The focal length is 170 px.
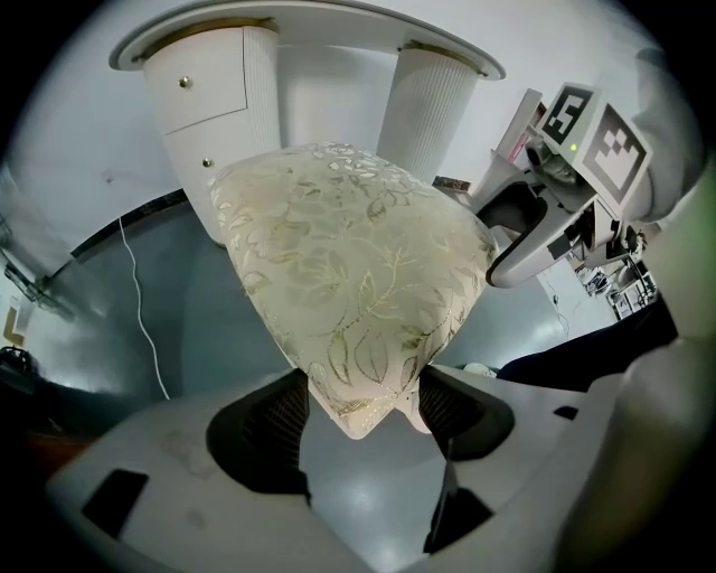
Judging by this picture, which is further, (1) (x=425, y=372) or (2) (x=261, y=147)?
(2) (x=261, y=147)

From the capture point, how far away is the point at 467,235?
5.70 inches

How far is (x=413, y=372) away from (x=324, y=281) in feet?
0.27

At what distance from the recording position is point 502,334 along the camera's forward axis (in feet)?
1.80

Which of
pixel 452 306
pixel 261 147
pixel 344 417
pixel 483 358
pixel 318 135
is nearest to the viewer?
pixel 344 417

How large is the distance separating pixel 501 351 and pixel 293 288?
0.75m

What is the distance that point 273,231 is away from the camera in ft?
0.40

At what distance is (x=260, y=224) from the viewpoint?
124 mm

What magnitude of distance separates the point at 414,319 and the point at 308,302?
0.07m

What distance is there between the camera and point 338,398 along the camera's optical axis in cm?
8.7

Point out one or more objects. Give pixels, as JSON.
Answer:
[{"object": "white dressing table", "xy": [253, 87]}]

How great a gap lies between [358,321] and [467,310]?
0.292ft

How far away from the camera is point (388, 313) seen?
0.351 feet

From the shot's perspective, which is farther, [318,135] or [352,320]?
[318,135]

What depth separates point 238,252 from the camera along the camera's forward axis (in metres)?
0.12

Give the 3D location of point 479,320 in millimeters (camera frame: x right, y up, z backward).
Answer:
(454, -135, -567)

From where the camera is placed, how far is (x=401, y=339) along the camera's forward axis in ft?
0.33

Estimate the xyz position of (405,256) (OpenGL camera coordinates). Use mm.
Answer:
(34, 22, -126)
